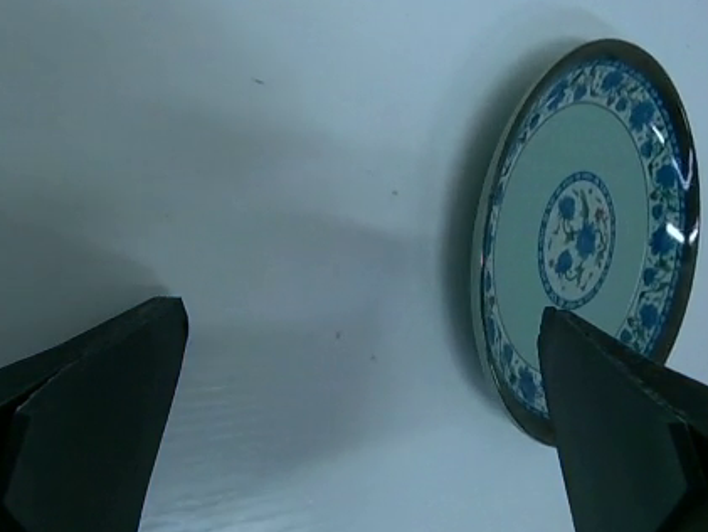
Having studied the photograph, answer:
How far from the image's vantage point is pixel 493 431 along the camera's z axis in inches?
9.51

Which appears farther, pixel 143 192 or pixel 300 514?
pixel 300 514

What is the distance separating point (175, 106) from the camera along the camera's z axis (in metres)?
0.150

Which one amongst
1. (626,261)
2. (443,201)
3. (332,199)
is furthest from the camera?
(626,261)

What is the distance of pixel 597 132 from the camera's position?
0.250 metres

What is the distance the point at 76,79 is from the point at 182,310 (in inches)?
2.12

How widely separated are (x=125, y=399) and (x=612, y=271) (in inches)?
8.45

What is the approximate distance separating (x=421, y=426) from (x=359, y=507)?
0.106ft

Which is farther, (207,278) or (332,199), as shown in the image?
(332,199)

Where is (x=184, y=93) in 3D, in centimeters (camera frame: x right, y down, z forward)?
(-3.9, -3.9, 15.1)

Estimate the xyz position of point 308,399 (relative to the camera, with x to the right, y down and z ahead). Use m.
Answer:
(-0.012, 0.037, 0.186)

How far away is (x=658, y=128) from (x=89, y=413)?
24.9cm

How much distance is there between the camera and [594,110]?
24.4 cm

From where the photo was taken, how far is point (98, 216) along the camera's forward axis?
143 mm

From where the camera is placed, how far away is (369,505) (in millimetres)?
206

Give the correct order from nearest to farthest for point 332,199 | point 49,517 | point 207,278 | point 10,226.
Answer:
point 49,517
point 10,226
point 207,278
point 332,199

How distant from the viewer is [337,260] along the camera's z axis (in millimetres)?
186

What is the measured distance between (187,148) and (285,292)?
0.045m

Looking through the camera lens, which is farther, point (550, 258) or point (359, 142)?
point (550, 258)

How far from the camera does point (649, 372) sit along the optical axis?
0.327 feet

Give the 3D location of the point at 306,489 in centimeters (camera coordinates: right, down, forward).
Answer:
(-1.3, 6.3, 19.0)

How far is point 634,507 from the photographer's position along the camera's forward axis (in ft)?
0.297

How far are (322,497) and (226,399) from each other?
0.155ft
